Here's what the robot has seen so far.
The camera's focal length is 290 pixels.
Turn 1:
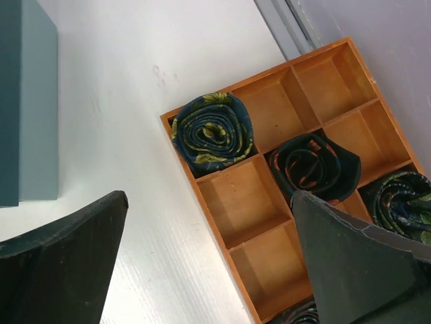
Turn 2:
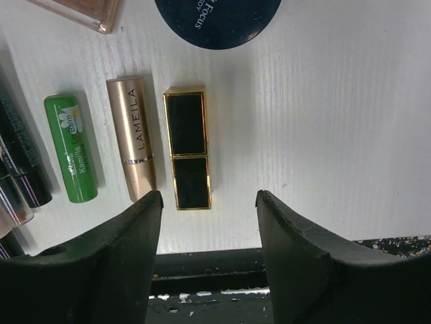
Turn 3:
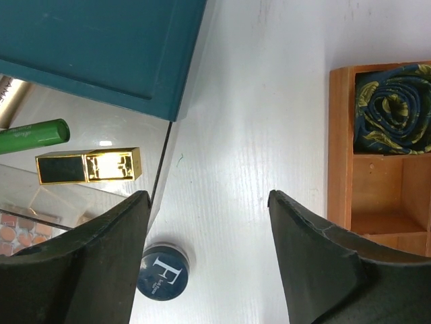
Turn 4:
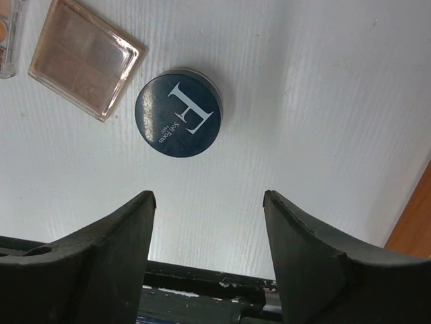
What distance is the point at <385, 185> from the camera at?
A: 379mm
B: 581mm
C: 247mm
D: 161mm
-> C
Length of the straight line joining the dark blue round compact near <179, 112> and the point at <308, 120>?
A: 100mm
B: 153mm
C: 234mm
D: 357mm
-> A
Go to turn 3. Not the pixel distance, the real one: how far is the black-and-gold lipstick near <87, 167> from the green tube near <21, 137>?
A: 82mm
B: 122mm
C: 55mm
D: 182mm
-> C
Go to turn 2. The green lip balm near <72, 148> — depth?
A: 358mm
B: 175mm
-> B
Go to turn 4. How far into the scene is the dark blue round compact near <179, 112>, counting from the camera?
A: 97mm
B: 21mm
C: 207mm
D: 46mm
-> C
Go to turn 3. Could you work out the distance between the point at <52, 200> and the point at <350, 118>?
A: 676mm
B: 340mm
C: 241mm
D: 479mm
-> B
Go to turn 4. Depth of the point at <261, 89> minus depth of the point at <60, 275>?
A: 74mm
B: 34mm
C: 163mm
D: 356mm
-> C
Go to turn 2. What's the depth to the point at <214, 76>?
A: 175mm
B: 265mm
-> A
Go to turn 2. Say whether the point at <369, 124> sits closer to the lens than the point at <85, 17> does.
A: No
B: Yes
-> A
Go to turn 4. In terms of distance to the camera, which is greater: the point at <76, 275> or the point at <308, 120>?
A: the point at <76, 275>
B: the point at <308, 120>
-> B
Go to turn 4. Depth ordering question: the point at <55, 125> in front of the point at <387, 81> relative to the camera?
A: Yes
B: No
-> B
